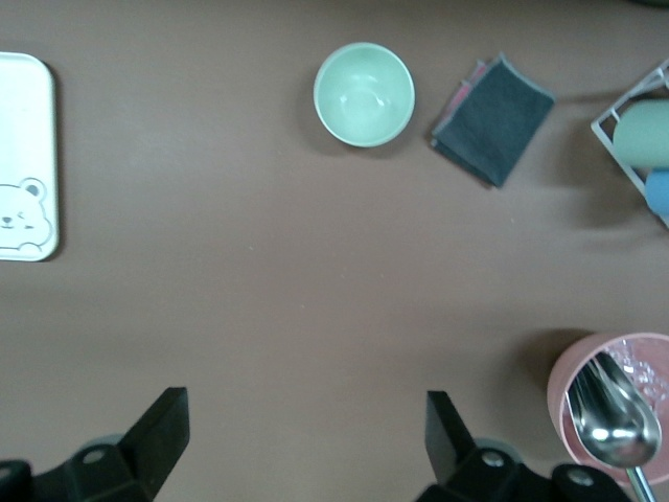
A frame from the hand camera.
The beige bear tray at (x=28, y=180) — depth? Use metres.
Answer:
Estimated at 0.538 m.
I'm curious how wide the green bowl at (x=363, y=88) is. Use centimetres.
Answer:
12.2 cm
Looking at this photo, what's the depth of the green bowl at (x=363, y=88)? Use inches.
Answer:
I'd estimate 20.6 in.
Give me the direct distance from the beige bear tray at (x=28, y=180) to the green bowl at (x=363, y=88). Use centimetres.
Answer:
It comes to 46.3 cm.
